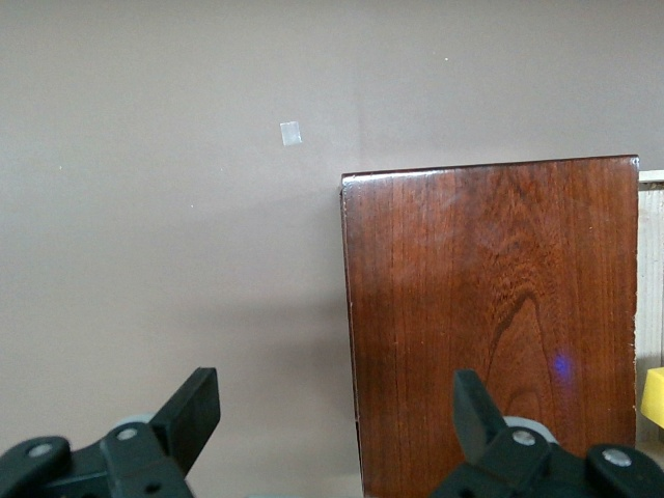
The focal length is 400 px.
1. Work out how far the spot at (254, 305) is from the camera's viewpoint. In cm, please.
56.4 cm
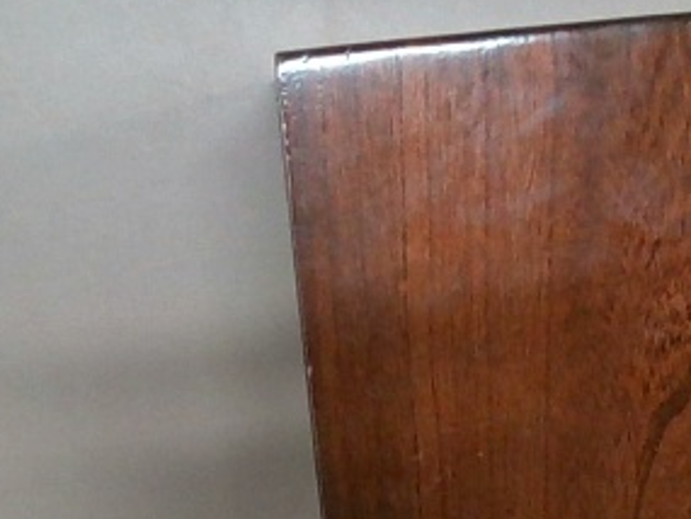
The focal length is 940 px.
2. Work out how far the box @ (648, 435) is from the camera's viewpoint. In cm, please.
35.5 cm
